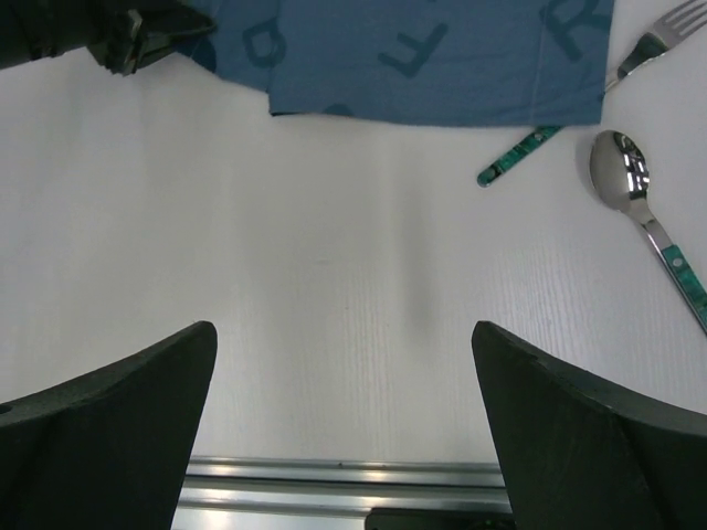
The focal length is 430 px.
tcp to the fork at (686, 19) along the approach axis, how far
10.7 in in the pointing direction.

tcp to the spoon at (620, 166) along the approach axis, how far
7.0 in in the pointing direction.

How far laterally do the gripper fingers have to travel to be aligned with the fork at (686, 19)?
Close to 10.1 in right.

